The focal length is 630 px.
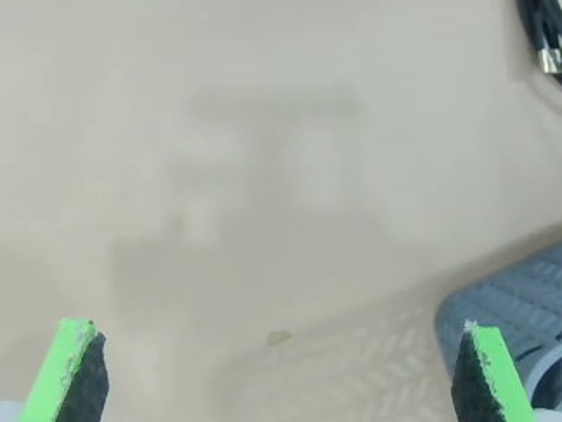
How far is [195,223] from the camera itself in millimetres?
310

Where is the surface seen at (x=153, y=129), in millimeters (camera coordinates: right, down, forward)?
(-63, -39, 304)

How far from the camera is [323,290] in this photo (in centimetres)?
31.8

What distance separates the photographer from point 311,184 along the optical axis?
0.313 m

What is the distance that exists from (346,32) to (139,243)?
5.82 inches

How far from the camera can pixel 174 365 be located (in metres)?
0.316

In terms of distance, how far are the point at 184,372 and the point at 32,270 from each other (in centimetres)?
9.4

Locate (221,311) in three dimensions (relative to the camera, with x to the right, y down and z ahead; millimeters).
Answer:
(-30, 51, 315)

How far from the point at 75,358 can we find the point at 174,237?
193 millimetres

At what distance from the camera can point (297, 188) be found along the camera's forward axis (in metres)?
0.312

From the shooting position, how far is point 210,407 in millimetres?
320

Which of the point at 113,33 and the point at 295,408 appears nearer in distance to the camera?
the point at 113,33

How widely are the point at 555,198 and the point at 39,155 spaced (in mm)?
274

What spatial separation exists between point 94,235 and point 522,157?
227 mm

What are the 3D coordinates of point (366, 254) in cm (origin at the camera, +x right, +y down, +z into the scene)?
(4.3, 2.2, 31.8)

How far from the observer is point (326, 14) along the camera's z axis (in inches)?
12.01

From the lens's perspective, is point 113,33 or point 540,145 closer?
point 113,33

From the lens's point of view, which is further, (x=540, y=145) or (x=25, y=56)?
(x=540, y=145)

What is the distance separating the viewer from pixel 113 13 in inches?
11.71

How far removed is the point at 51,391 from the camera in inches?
4.21

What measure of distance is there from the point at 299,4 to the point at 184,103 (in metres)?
0.076
